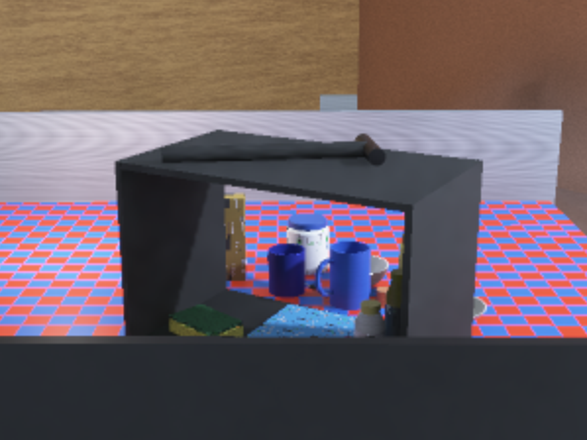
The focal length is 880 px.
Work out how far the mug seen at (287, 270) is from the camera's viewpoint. 1.62m.
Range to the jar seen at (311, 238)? 1.71m.
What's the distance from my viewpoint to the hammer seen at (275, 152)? 1.32m.
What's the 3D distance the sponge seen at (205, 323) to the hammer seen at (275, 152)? 0.31m.
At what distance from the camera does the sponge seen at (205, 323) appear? 1.42m.
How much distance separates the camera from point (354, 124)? 2.20m.
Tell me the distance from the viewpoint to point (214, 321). 1.43m.
